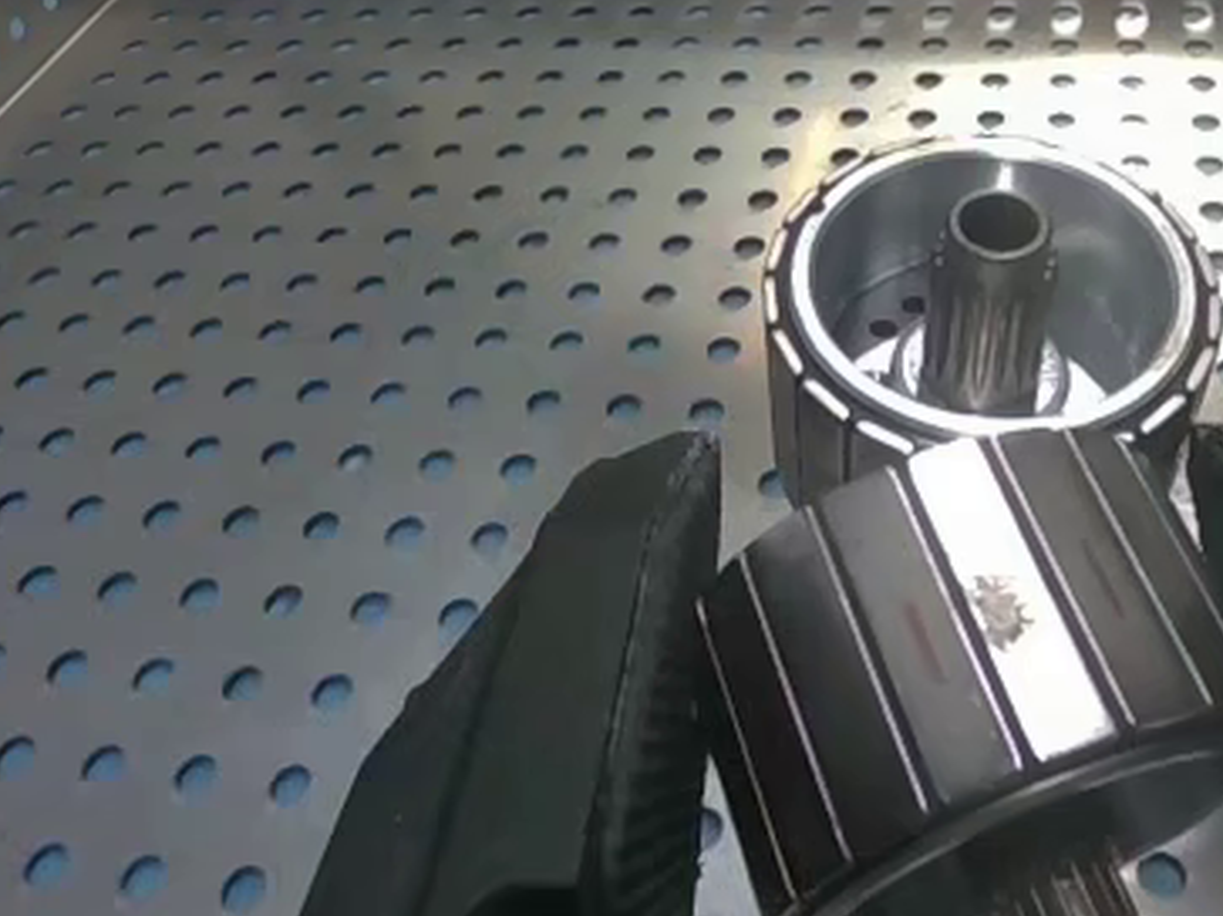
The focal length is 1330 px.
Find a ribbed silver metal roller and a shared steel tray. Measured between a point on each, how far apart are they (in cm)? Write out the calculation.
Ribbed silver metal roller: pixel (985, 685), depth ≈ 7.8 cm
Shared steel tray: pixel (311, 180), depth ≈ 29.0 cm
Gap across the image ≈ 13.4 cm
Depth gap = 29.0 − 7.8 = 21.2 cm
Straight-line distance = √(gap across the image² + depth gap²) = √(13.4² + 21.2²) = 25.1 cm
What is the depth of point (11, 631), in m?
0.209
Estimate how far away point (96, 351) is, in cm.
25.6
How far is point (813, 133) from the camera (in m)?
0.286
